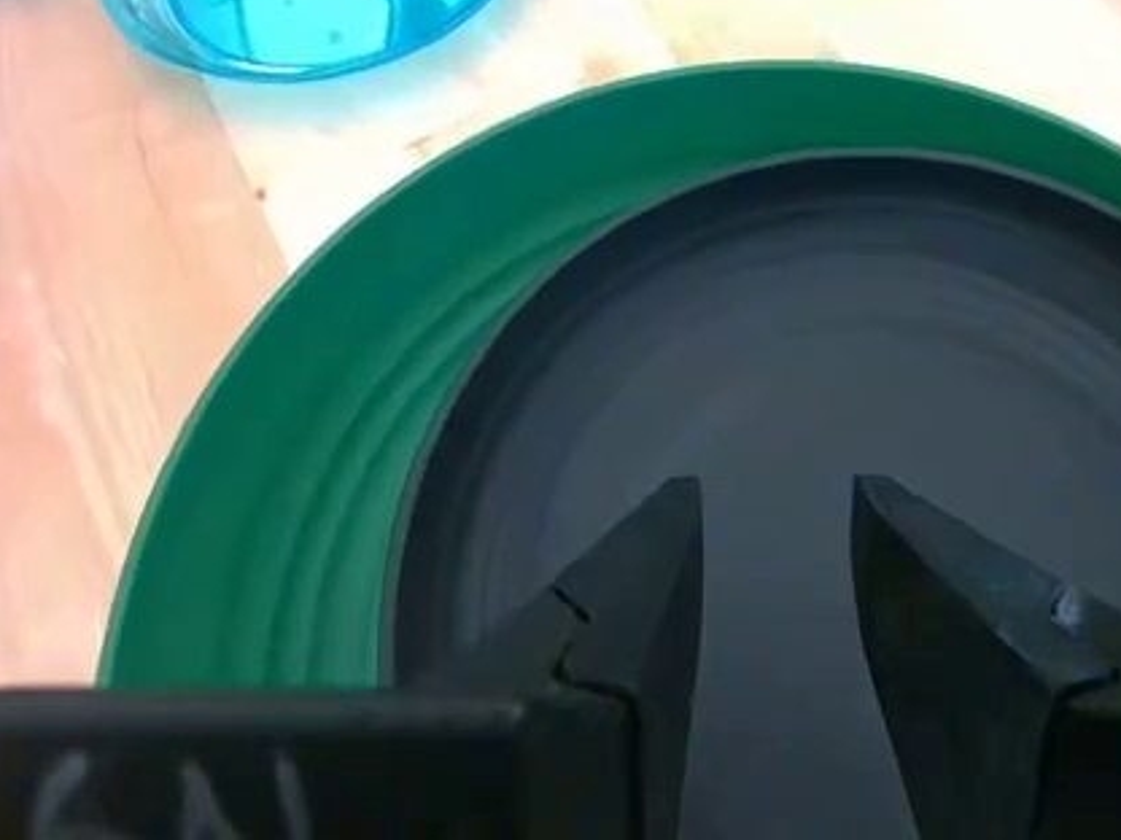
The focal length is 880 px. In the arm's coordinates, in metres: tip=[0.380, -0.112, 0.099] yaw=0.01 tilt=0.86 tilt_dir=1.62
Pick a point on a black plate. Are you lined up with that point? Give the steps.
Black plate: at (901, 383)
Spot straight below the gripper: (758, 624)
Gap right in the picture: about 0.032 m
Gap up in the picture: about 0.050 m
Picture right, in the arm's axes = (cos(yaw), sin(yaw)) = (cos(0.01), sin(0.01)) = (1.000, 0.010)
Picture up, in the arm's axes = (-sin(yaw), cos(yaw)) = (-0.010, 1.000)
Move = gap right * picture right + gap up * picture up = 0.032 * (1.000, 0.010) + 0.050 * (-0.010, 1.000) = (0.032, 0.050) m
New position = tip + move = (0.380, -0.112) + (0.032, 0.050) = (0.412, -0.062) m
Distance to move = sqrt(0.032^2 + 0.050^2) = 0.059 m
Lined up (within 0.02 m)? 0.059 >= 0.02, so no
